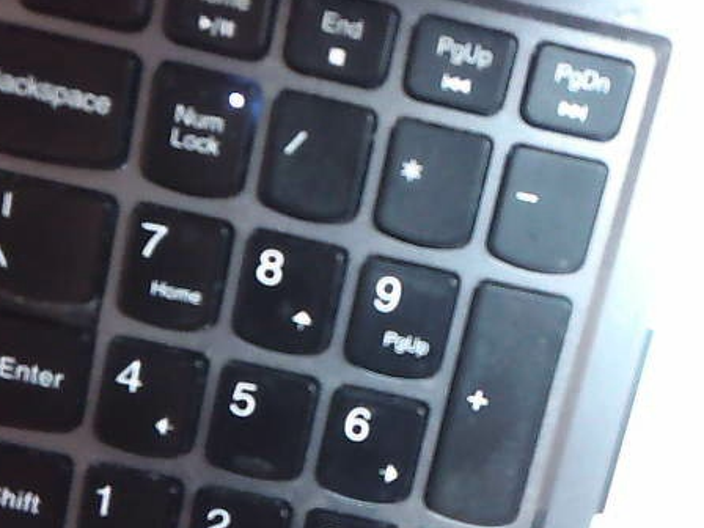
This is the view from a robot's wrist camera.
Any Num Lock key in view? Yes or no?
yes
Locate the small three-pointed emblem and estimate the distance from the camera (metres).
I can't find the small three-pointed emblem in this picture.
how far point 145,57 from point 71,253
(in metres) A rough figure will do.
Roughly 0.03 m in a straight line.
